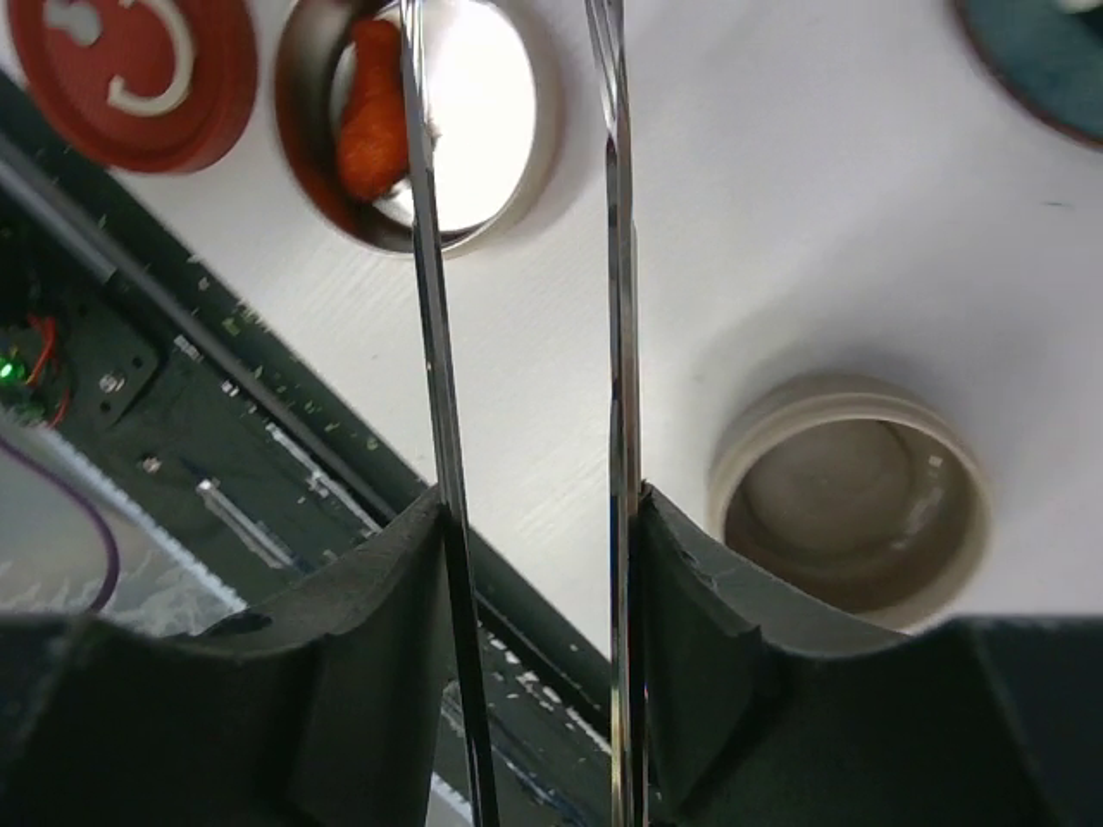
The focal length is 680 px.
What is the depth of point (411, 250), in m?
0.296
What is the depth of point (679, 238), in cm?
30.2
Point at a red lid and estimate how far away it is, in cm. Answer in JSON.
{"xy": [143, 81], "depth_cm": 30.6}
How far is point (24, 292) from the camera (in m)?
0.360
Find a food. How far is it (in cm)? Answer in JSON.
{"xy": [373, 155], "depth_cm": 28.0}
